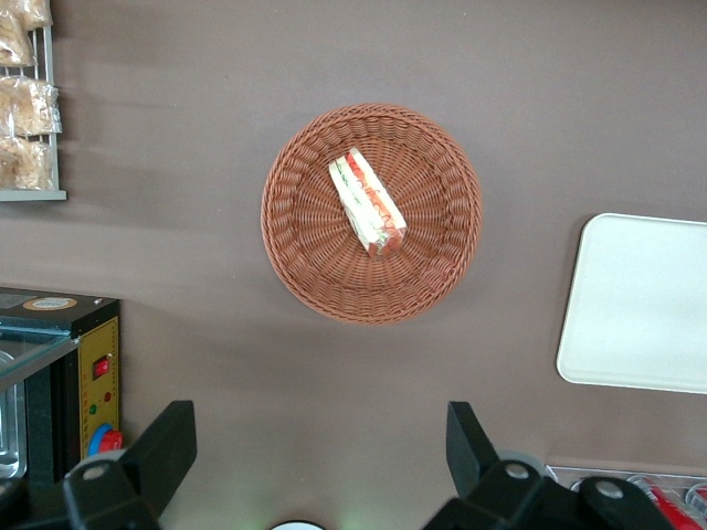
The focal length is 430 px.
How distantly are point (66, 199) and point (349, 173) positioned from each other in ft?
1.365

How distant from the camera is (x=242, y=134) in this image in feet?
1.968

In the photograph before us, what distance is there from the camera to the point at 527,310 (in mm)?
651

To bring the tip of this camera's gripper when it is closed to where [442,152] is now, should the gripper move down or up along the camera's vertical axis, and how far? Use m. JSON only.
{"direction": "up", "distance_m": 0.207}

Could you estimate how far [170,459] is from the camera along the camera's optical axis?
12.8cm

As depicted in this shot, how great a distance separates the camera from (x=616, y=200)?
62.0 cm

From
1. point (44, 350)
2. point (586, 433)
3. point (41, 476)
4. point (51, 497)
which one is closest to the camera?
point (51, 497)

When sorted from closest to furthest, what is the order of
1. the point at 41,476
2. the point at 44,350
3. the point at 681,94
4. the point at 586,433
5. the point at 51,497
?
the point at 51,497
the point at 44,350
the point at 41,476
the point at 681,94
the point at 586,433

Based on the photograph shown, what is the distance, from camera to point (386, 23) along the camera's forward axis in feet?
1.880

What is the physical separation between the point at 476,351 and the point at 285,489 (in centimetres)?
38.9

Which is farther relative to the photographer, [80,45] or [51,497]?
[80,45]

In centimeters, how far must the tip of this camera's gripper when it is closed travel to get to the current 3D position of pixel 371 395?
53.4

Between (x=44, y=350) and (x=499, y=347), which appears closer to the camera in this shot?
(x=44, y=350)

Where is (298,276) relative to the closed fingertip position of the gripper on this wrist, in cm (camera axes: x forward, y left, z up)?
(43.4, 6.8, 4.4)

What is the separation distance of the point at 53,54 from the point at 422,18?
501 millimetres

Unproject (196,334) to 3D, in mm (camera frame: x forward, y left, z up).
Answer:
(655, 246, -97)

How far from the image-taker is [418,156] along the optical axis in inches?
23.26

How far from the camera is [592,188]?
61.6cm

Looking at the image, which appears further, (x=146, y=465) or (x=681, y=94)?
(x=681, y=94)

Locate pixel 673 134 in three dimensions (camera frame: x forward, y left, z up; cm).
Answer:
(60.2, -44.8, 19.3)

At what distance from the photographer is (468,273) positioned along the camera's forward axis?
0.640m

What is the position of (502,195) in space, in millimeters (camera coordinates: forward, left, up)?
(618, -210, 108)

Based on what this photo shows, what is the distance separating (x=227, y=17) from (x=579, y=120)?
505mm

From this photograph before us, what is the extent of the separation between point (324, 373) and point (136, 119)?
458 mm

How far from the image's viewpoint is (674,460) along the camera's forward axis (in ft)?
2.299

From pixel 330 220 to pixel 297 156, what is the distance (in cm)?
10.1

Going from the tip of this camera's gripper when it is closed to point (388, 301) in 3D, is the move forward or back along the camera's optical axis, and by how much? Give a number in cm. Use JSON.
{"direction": "forward", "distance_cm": 44.9}
